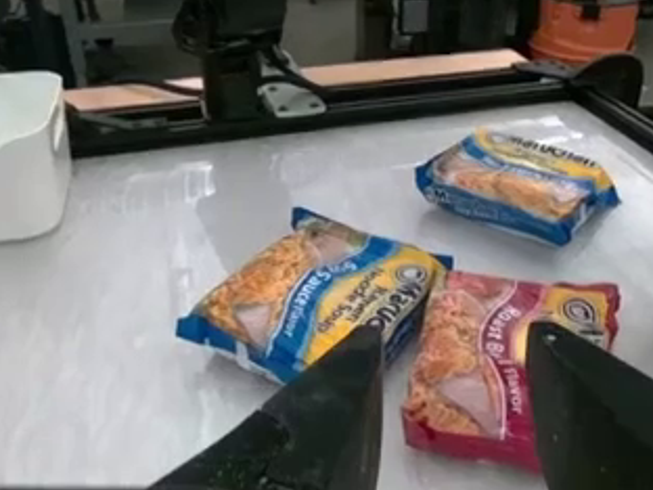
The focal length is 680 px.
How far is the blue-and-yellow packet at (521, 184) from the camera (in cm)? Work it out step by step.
True span ≈ 13.0 cm
Endpoints: (435, 158), (597, 208)
Span in the image = √((597 - 435)² + (208 - 158)²) = 170 px
Distance = focal length × true span / span in the image = 680 × 13.0 / 170 = 52.0 cm
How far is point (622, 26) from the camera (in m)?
2.97
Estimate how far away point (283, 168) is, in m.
0.59
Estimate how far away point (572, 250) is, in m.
0.49
